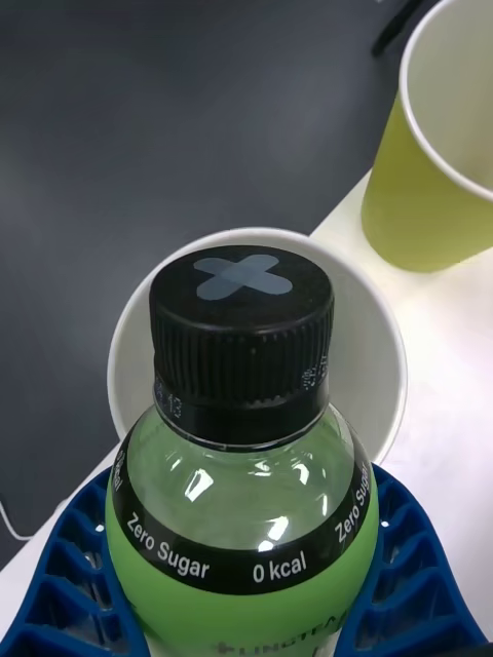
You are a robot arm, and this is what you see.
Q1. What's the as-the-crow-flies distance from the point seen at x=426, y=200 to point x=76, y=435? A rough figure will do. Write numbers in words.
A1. one hundred twenty centimetres

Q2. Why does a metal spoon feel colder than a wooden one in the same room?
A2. Metal conducts heat away from your hand faster than wood does.

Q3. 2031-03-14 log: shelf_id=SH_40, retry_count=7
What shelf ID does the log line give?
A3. The shelf ID is SH_40.

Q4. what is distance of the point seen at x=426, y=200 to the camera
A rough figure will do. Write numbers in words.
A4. thirty-six centimetres

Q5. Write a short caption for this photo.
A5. Gripper holding a bottle above a cup

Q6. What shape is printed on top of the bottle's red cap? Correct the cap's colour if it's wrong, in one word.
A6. Black

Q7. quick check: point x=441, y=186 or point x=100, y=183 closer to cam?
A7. point x=441, y=186

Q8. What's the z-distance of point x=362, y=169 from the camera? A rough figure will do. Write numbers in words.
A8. one hundred thirty-six centimetres

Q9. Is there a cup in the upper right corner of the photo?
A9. Yes, there is.

